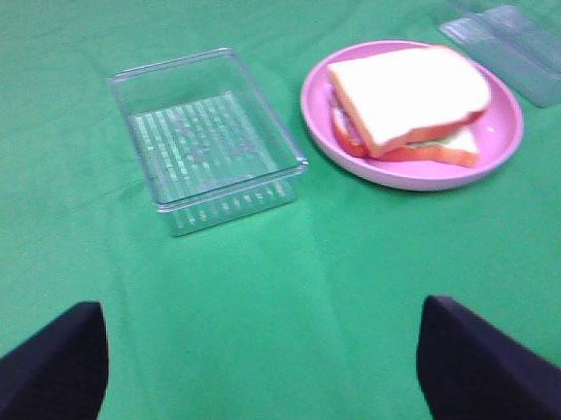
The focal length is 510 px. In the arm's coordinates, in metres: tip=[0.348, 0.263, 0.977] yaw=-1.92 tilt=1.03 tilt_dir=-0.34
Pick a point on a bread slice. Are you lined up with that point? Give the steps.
Bread slice: pixel (402, 97)
Where the gripper would land if lowered straight down: below the picture
Offset right in the picture ≈ 0.139 m
Offset up in the picture ≈ 0.329 m
Picture right, in the arm's axes = (cos(yaw), sin(yaw)) = (cos(-1.92), sin(-1.92)) = (-0.342, -0.940)
Picture up, in the arm's axes = (-sin(yaw), cos(yaw)) = (0.940, -0.342)
Move = offset right × picture right + offset up × picture up = 0.139 × (-0.342, -0.940) + 0.329 × (0.940, -0.342) = (0.262, -0.243) m
New position = tip + move = (0.348, 0.263) + (0.262, -0.243) = (0.610, 0.020) m
Length of the move = √(0.262² + (-0.243)²) = 0.357 m
Lined up (within 0.02 m)? 0.357 ≥ 0.02, so no
